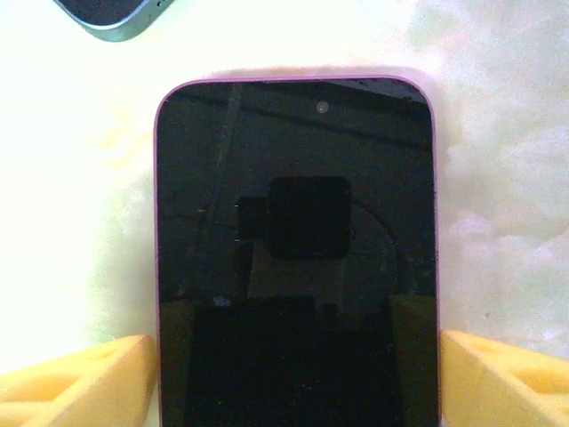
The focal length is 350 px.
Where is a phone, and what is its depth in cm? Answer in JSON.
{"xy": [295, 184], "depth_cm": 8.6}
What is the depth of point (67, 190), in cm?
9.7
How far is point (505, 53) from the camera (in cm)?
9.9
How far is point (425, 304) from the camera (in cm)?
8.6
